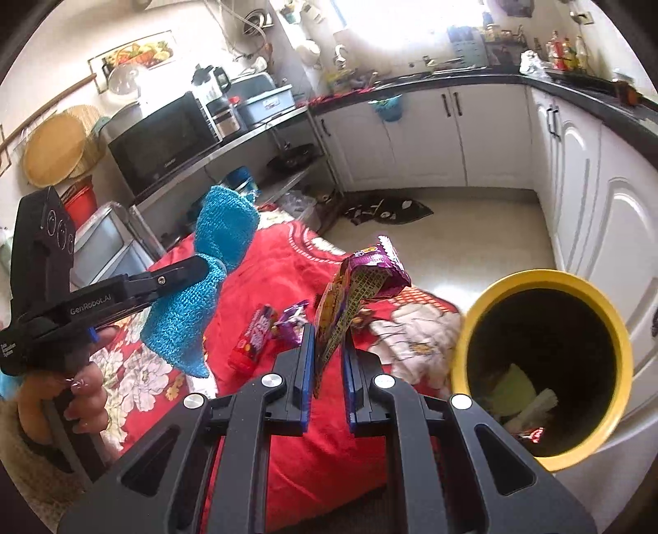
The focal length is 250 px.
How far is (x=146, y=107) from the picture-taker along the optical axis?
0.660m

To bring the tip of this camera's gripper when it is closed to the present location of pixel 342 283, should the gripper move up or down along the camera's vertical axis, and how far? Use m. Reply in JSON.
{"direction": "up", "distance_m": 0.031}

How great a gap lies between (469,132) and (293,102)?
1.041 metres

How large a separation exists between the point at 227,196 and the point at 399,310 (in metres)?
0.208

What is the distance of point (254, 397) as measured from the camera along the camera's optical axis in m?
0.069

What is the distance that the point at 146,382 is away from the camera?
31.0cm

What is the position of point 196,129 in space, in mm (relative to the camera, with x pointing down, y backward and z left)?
(-534, -756, 497)

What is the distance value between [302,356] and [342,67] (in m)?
1.754

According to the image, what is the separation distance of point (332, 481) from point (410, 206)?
148.5 cm

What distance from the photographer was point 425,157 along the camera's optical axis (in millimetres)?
1252

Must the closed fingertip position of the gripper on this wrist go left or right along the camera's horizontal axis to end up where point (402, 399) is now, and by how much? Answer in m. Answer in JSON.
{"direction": "right", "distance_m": 0.023}

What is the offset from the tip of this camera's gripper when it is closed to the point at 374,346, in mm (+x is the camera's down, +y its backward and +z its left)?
(42, -120, -48)

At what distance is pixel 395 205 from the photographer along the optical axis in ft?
4.912

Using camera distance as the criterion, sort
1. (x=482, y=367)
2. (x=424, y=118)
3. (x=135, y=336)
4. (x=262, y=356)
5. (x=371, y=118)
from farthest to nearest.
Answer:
1. (x=371, y=118)
2. (x=424, y=118)
3. (x=135, y=336)
4. (x=482, y=367)
5. (x=262, y=356)

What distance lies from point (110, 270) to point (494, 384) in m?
1.150

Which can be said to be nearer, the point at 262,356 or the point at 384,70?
the point at 262,356

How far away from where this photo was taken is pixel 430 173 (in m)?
1.309

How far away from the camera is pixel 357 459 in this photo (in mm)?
179

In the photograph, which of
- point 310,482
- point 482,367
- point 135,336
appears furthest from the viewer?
point 135,336

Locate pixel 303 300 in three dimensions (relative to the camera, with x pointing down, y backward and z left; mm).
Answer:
(38, -315, 29)

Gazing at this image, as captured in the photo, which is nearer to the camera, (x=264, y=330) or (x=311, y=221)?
(x=264, y=330)

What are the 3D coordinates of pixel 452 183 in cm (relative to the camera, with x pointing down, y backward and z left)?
(-50.4, -127.9, -72.9)

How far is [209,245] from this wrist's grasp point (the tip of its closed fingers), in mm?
124

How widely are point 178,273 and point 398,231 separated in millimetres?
1307

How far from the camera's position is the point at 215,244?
188 millimetres

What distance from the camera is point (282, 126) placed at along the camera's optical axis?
1.514m

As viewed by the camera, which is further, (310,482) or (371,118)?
(371,118)
